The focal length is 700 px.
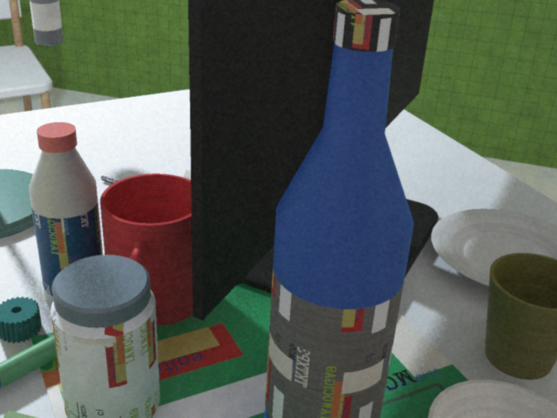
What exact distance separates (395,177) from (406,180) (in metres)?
0.48

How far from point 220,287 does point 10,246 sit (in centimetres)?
29.2

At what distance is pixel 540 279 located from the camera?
1.885 feet

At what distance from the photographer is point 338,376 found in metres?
0.40

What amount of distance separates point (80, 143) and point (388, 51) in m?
0.63

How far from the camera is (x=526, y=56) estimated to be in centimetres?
261.4

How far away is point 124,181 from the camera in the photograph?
595 millimetres

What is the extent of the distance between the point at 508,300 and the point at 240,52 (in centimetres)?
27.0

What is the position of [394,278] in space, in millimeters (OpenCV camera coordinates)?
(63, 37, 381)

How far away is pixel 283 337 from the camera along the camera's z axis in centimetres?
40.7

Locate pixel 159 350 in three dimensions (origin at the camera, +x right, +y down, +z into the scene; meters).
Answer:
(-0.096, 0.114, 0.559)

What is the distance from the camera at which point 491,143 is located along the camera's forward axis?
2806 mm

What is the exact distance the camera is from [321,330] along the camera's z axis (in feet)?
1.27

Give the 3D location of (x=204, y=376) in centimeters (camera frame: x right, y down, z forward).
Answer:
(-5.7, 12.9, 53.6)

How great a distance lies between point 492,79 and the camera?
8.816 ft

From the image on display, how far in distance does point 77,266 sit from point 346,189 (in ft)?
0.67

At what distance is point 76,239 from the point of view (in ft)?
1.84
